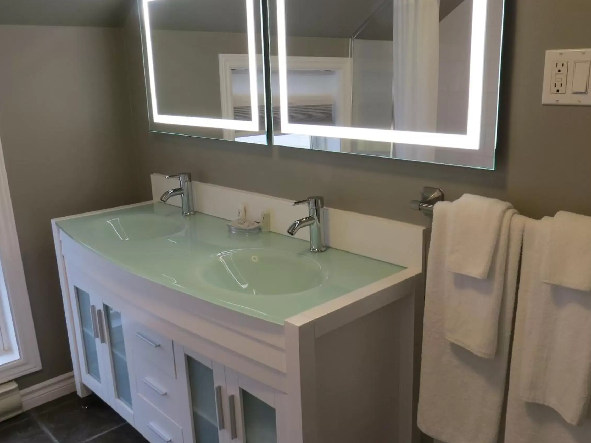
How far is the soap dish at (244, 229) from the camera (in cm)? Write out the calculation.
Edges: (227, 227), (261, 227)
Physical size ≈ 11.5 cm
Size in pixels = 261 - 227 = 34 px
Focal length ≈ 550 px
Distance = focal length × physical size / size in pixels = 550 × 11.5 / 34 = 186.0 cm
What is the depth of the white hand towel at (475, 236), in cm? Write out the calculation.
Edges: (484, 196), (464, 275)
Physical size ≈ 17.7 cm
Size in pixels = √((484 - 464)² + (275 - 196)²) = 81 px
Distance = focal length × physical size / size in pixels = 550 × 17.7 / 81 = 120.2 cm
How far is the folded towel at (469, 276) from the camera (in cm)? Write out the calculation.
Edges: (475, 195), (457, 345)
Physical size ≈ 34.4 cm
Size in pixels = √((475 - 457)² + (345 - 195)²) = 151 px
Distance = focal length × physical size / size in pixels = 550 × 34.4 / 151 = 125.3 cm
